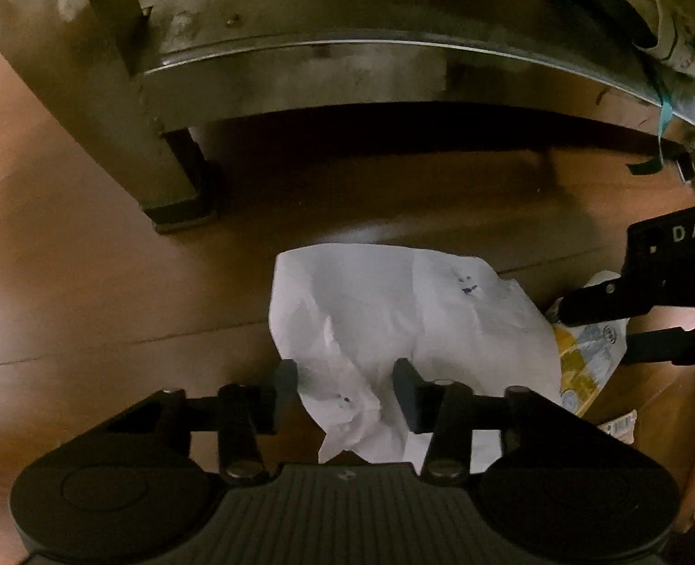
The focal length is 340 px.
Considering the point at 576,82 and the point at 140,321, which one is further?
the point at 140,321

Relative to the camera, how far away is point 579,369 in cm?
14.7

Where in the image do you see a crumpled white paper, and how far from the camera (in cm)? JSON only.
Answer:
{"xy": [418, 319], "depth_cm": 15.2}

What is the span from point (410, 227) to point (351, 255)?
4.6cm

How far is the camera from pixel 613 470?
0.154ft

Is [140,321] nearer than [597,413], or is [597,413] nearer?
[140,321]

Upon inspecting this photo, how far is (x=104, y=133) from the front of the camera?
0.263 feet

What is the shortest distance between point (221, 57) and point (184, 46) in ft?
0.039

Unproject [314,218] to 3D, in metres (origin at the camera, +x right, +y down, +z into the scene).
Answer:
(-0.017, -0.033, 0.177)

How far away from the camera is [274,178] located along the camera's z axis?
17.7cm

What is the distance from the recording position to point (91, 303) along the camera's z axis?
0.494ft

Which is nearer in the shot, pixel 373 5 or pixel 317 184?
pixel 373 5

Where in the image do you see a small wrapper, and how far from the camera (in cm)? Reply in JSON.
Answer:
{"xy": [620, 425], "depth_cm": 18.3}

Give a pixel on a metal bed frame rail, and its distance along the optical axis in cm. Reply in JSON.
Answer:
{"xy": [349, 70], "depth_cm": 8.9}

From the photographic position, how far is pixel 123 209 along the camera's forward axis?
0.161 meters

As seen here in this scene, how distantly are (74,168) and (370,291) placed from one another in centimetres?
20.0

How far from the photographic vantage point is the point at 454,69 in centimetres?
9.5

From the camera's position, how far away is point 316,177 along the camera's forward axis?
0.595 feet

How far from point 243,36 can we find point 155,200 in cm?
8.8

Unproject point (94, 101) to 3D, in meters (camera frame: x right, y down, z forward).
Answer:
(-0.070, -0.050, 0.066)
